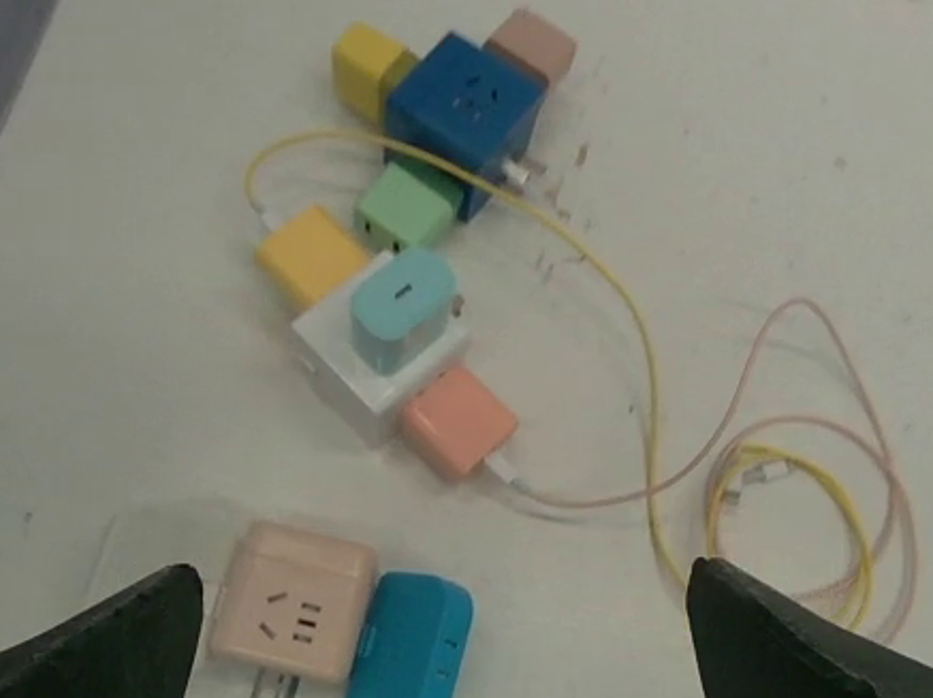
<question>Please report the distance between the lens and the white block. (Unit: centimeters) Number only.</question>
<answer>36.2</answer>
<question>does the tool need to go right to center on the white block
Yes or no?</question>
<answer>No.</answer>
